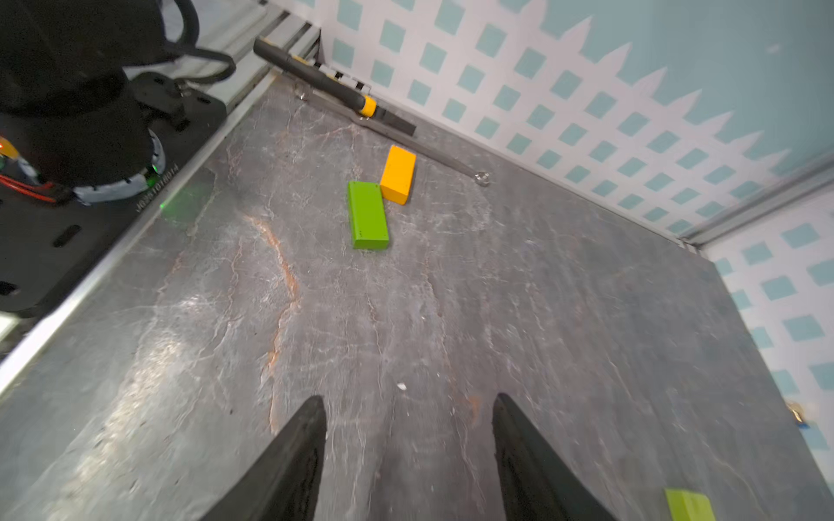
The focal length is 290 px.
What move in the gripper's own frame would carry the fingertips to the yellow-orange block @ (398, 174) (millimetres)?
Left: 15 millimetres; up: 22 millimetres; forward: 236 millimetres.
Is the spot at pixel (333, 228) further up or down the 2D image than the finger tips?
Up.
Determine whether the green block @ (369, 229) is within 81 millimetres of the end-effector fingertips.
No.
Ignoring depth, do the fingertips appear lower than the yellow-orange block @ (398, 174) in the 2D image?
Yes.
